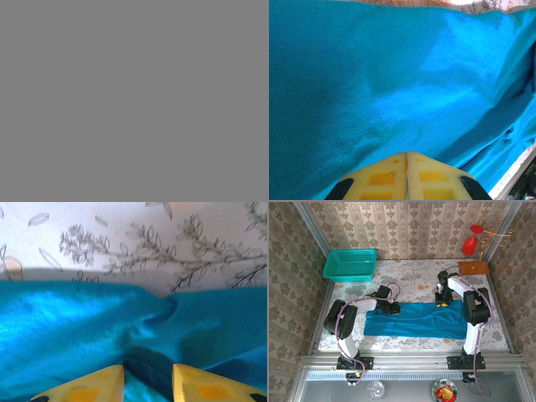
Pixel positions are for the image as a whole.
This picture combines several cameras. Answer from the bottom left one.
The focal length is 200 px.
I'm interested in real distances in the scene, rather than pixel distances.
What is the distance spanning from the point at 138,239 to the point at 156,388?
7.5 cm

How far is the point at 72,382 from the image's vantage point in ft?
0.244

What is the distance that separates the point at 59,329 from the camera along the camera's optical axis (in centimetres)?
10.6

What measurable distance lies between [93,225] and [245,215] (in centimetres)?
6.2

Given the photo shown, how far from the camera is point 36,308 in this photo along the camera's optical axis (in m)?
0.102

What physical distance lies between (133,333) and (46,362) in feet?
0.194

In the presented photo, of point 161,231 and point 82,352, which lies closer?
point 161,231

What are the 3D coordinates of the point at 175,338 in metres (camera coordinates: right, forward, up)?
(0.019, 0.090, -0.017)

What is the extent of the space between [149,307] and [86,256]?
0.123ft

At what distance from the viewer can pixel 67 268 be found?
97 mm

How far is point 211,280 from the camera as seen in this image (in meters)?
0.088

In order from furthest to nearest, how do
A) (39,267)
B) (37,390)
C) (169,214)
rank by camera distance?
(37,390), (39,267), (169,214)

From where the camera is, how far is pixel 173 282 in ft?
0.300

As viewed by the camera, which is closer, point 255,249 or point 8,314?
point 255,249

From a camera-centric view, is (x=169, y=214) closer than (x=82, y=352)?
Yes

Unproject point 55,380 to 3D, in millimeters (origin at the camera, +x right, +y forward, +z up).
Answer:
(-49, 128, -50)

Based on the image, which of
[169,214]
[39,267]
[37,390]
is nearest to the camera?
[169,214]

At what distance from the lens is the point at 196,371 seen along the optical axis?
7.9 centimetres

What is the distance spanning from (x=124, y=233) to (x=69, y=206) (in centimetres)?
2.5

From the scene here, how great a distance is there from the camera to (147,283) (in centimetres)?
9.4

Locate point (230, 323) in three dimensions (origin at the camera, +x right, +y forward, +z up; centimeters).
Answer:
(4.2, 8.2, -0.9)

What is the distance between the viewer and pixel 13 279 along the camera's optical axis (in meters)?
0.106
